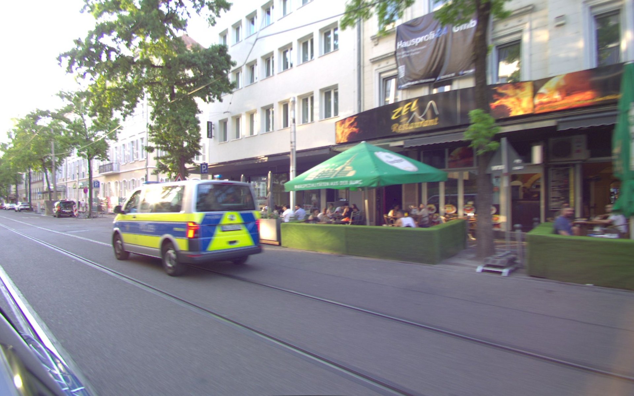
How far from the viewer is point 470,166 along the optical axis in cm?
1247

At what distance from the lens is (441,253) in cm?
794

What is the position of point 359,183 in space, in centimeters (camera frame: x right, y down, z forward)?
(128, -34, 887)

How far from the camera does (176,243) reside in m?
6.78

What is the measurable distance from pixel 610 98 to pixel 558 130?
188 centimetres

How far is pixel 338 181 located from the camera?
9463 mm

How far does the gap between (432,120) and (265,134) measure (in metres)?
11.7

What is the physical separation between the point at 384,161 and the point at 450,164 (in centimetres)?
477

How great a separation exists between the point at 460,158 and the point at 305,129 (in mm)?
8310

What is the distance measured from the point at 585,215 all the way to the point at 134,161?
37416 millimetres

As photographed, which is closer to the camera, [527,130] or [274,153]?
[527,130]

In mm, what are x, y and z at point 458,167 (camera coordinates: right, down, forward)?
(5665, -1111, 12780)

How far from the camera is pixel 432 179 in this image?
1026 centimetres

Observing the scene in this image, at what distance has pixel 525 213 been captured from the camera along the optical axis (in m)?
14.1

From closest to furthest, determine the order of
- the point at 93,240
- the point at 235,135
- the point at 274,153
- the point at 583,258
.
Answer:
the point at 583,258
the point at 93,240
the point at 274,153
the point at 235,135

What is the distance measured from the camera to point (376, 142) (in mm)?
12316

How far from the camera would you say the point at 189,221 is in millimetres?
6264

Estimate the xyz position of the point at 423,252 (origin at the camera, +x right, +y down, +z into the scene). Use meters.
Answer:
(2.71, 1.32, 8.05)

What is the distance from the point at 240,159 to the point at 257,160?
5.24m

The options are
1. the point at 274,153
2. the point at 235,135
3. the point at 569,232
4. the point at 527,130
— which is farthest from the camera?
the point at 235,135

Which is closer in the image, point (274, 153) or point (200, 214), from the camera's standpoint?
point (200, 214)

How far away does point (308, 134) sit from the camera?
1789 centimetres

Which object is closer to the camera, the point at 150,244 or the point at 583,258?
the point at 583,258
